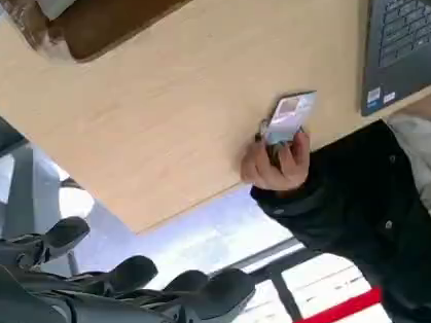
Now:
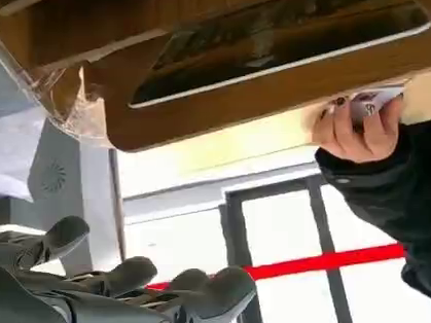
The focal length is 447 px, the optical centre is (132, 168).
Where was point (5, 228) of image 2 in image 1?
out of view
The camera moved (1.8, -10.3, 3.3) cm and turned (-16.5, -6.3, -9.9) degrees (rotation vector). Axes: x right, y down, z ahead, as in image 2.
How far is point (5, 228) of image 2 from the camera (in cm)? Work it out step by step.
Match in image 1: out of view, so can't triangulate
Depth ≈ 305.1 cm
